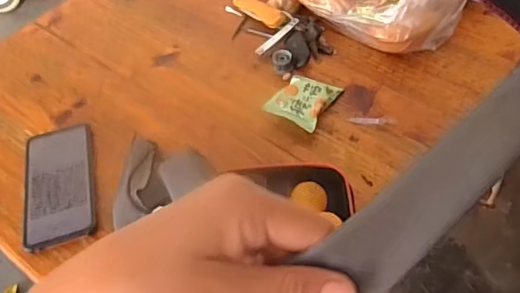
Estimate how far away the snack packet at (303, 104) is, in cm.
67.3
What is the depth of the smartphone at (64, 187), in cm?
61.5
